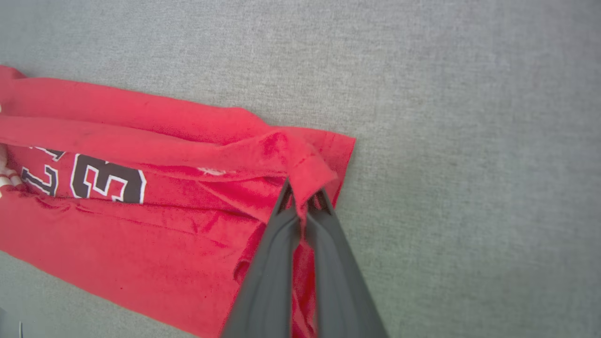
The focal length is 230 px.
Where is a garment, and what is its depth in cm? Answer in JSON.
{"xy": [153, 172], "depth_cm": 16.0}
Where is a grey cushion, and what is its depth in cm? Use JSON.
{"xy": [458, 81], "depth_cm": 13.4}
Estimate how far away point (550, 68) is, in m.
0.12
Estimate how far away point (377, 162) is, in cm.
13.6
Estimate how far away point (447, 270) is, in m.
0.12
